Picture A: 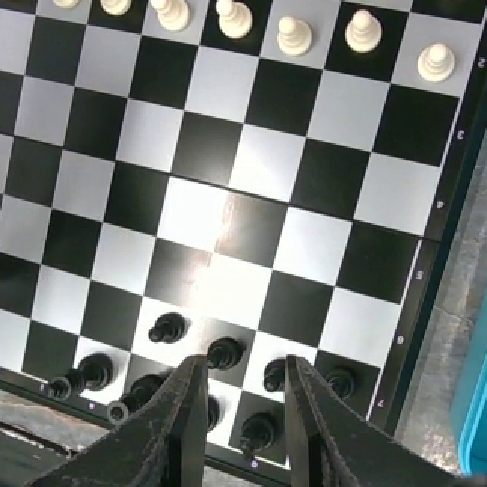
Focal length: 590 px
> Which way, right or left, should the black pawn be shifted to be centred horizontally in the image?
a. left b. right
b. right
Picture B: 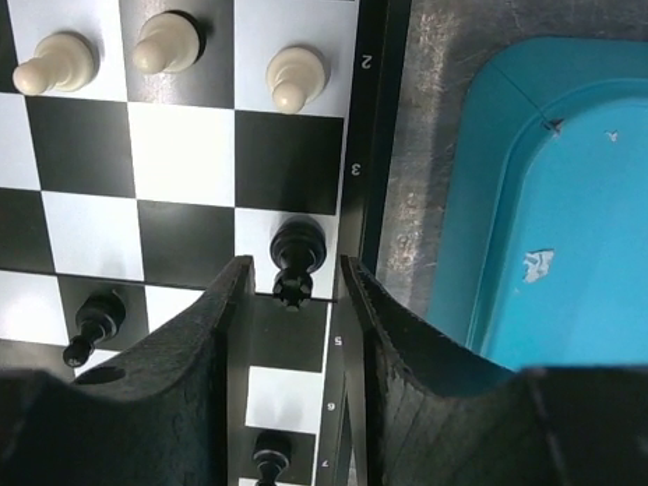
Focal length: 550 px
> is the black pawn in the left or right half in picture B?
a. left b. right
a. left
